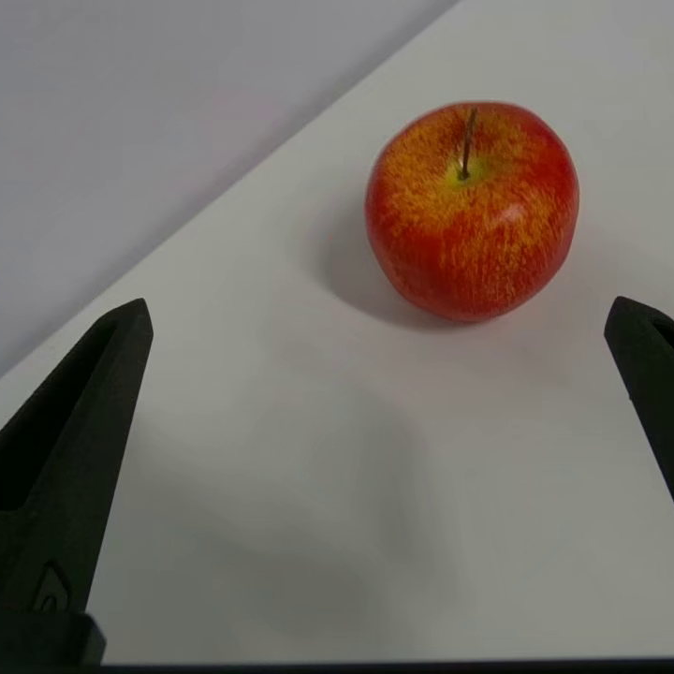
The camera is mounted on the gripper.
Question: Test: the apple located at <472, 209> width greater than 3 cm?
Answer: yes

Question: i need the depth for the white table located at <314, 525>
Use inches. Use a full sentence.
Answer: The white table located at <314, 525> sits 8.7 in from the camera.

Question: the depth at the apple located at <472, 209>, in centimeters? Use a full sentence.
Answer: Relative to the camera, the apple located at <472, 209> sits at a depth of 20.3 cm.

